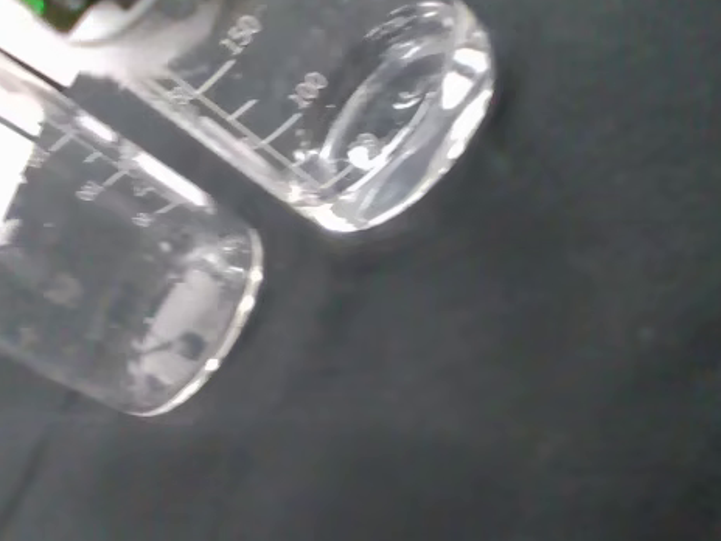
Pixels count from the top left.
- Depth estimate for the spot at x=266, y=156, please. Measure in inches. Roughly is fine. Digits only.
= 8
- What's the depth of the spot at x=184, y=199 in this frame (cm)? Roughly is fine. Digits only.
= 26
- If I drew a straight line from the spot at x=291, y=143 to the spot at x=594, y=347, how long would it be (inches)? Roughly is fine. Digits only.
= 3
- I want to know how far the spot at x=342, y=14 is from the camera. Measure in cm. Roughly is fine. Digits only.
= 20
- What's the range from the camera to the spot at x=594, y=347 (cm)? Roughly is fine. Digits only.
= 16
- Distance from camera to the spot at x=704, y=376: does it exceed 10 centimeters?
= Yes.
